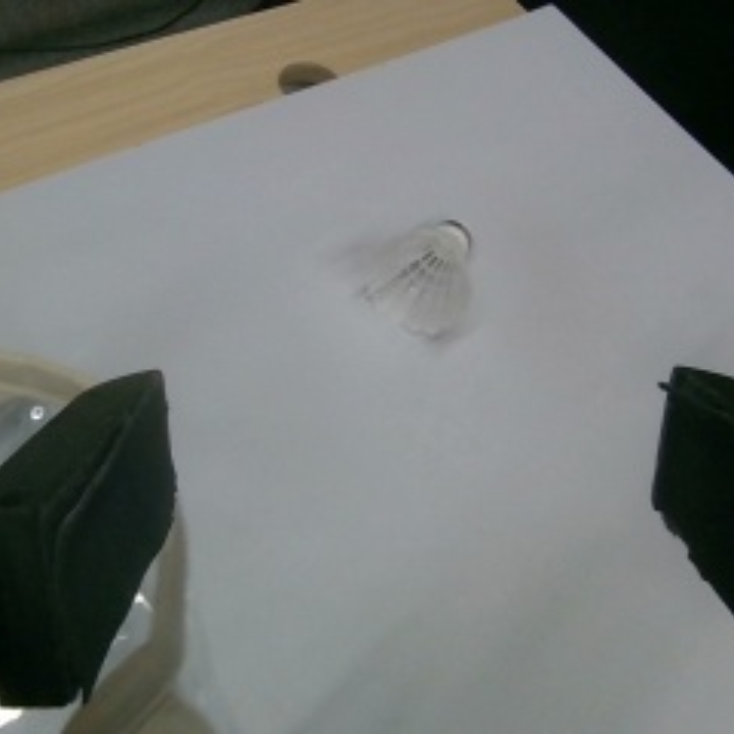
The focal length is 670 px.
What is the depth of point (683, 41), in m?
0.583
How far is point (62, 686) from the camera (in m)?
0.065
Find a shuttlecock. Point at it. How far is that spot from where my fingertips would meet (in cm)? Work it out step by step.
Where the fingertips would meet: at (406, 411), depth ≈ 11.4 cm
Shuttlecock: at (423, 276), depth ≈ 41.4 cm
Ahead = object depth − fingertip depth = 41.4 − 11.4 = 30.0 cm
Right of the fingertips ≈ 3.6 cm
Down from the fingertips ≈ -6.4 cm
Total distance = √(ahead² + right² + down²) = √(30.0² + 3.6² + (-6.4)²) = 30.9 cm
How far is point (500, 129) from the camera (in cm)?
49.1
